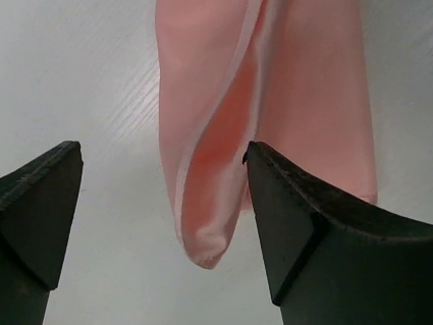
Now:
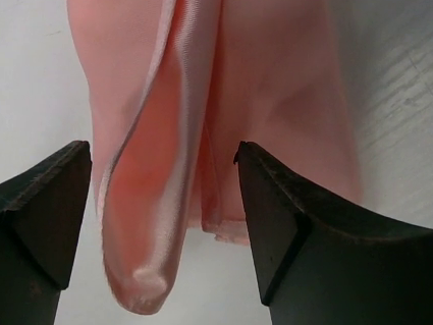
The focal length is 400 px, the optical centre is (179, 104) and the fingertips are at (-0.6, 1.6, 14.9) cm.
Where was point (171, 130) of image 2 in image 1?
[240, 112]
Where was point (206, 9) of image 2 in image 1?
[274, 22]
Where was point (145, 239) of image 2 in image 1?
[209, 204]
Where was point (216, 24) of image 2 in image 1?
[281, 34]
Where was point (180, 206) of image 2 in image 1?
[242, 175]
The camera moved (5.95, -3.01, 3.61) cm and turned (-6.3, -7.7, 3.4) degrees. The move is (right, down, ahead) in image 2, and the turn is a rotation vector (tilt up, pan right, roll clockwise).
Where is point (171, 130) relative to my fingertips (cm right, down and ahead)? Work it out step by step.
Match in image 1: (240, 112)
Lens distortion: small
With the camera's turn undone = (240, 112) rotated by (6.3, 7.7, -3.4) degrees = (296, 62)
Disparity in x = 296 − 171 = 125 px
Pixels from centre = 296 − 179 = 117 px
Depth = (focal length × move right − pixels from centre × move ahead) ÷ disparity = (400 × 5.95 − 117 × 3.61) ÷ 125 = (2380 − 422.37) ÷ 125 = 1957.63 ÷ 125 = 15.7 cm
Right of the camera = (x − centre x) × depth ÷ focal length = (171 − 179) × 15.7 ÷ 400 = -0.3 cm
Down from the camera = (y − centre y) × depth ÷ focal length = (130 − 104) × 15.7 ÷ 400 = 1.0 cm
From the fingertips = (right, down, depth) − fingertips = (-0.3, 1.0, 15.7) − (-0.6, 1.6, 14.9) = (0.3, -0.6, 0.8) cm
If I closed now, would that point be between the fingertips? maybe
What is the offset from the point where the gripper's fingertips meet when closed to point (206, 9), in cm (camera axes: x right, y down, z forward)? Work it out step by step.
Match in image 1: (274, 22)
Lens distortion: small
With the camera's turn undone = (274, 22) rotated by (6.3, 7.7, -3.4) degrees = (330, -37)
Disparity in x = 330 − 206 = 124 px
Pixels from centre = 330 − 179 = 151 px
Depth = (focal length × move right − pixels from centre × move ahead) ÷ disparity = (400 × 5.95 − 151 × 3.61) ÷ 124 = (2380 − 545.11) ÷ 124 = 1834.89 ÷ 124 = 14.8 cm
Right of the camera = (x − centre x) × depth ÷ focal length = (206 − 179) × 14.8 ÷ 400 = 1.0 cm
Down from the camera = (y − centre y) × depth ÷ focal length = (9 − 104) × 14.8 ÷ 400 = -3.5 cm
From the fingertips = (right, down, depth) − fingertips = (1.0, -3.5, 14.8) − (-0.6, 1.6, 14.9) = (1.6, -5.1, -0.1) cm
If I closed now, would that point be between the fingertips? no
